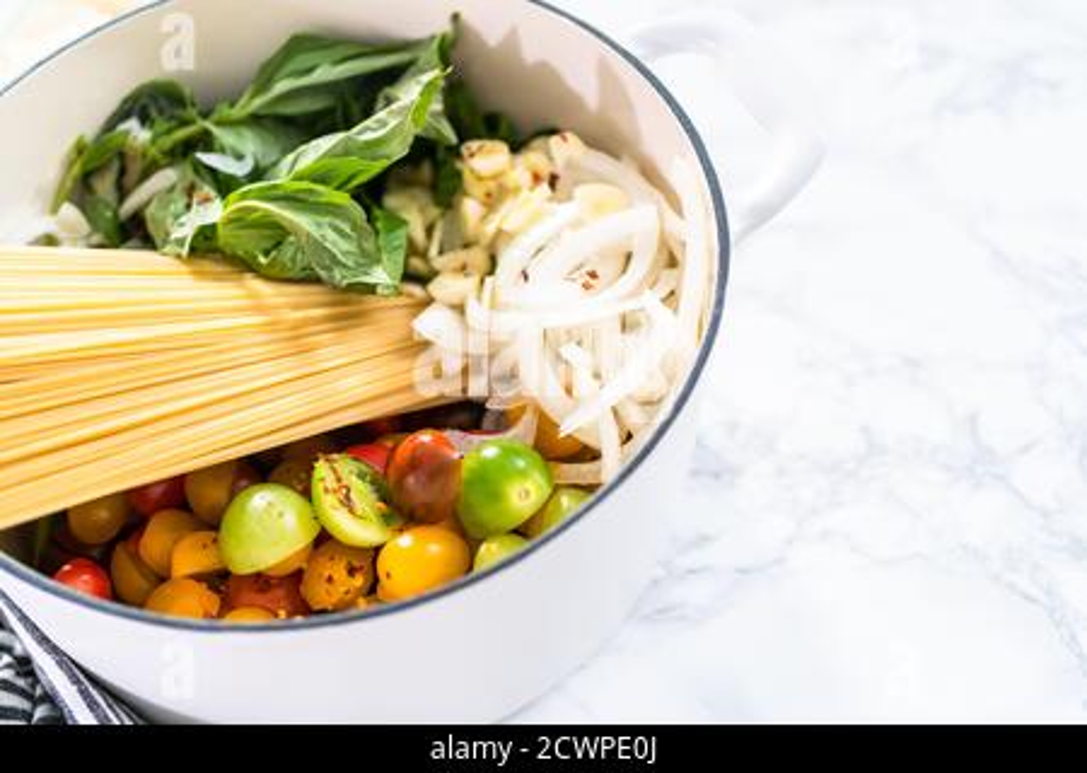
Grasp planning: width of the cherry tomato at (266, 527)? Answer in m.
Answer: 0.030
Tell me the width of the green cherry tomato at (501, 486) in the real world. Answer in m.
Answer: 0.026
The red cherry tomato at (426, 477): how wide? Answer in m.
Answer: 0.028
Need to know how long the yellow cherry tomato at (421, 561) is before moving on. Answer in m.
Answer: 0.029
